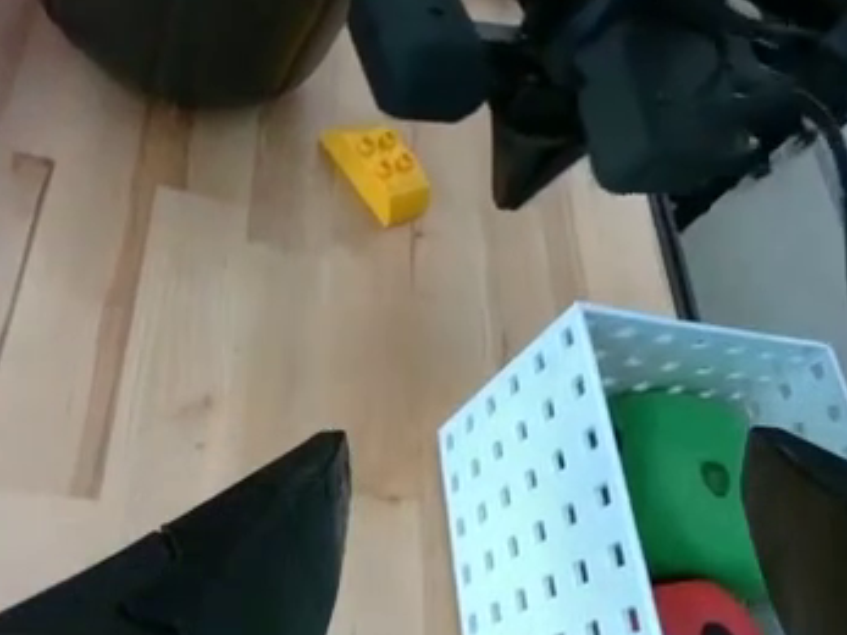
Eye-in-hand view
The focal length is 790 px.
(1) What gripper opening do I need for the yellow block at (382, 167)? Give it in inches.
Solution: 1.4in
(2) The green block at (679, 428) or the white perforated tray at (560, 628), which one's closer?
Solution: The white perforated tray
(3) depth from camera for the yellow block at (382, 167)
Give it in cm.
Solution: 42.2cm
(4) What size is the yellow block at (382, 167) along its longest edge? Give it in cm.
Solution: 5.8cm
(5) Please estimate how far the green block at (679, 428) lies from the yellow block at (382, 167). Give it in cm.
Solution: 20.7cm
